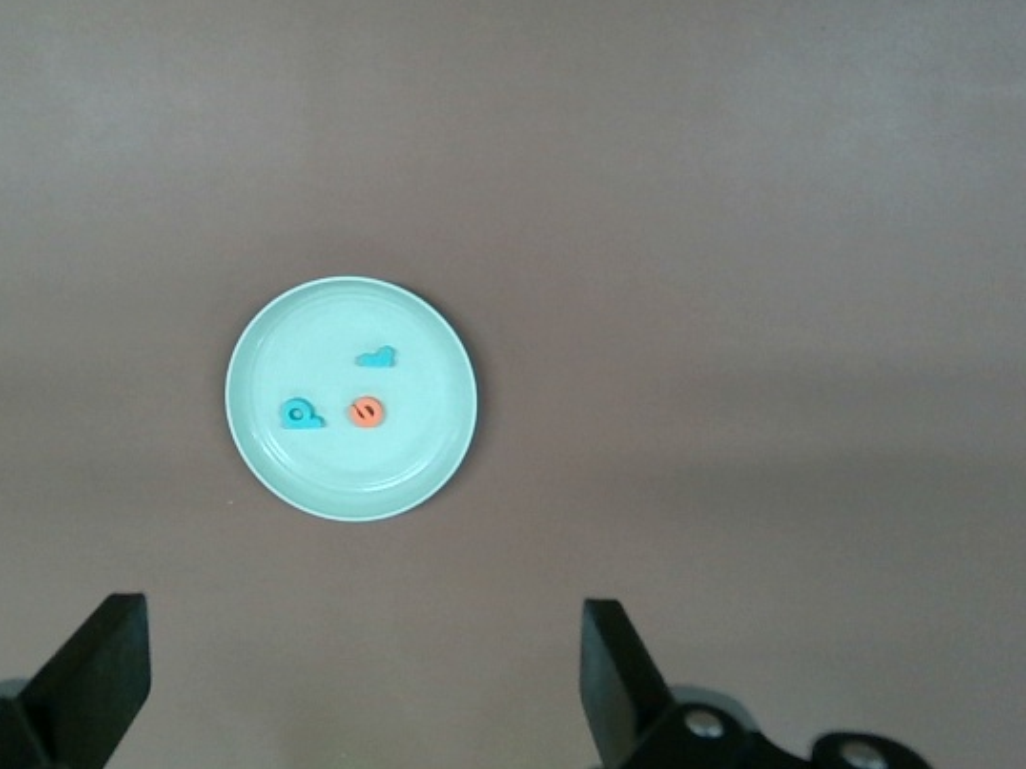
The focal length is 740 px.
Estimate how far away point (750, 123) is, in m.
0.541
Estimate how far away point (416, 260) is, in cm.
57.9
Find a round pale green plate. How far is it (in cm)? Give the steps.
Position in the image: (346, 472)
Edge pixels: (225, 398), (475, 398)
Size in the image = 475 - 225 = 250 px
Actual size ~ 19.9 cm
Distance from the camera = focal length * actual size / size in the image = 740 * 19.9 / 250 = 58.9 cm
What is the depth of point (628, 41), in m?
0.536
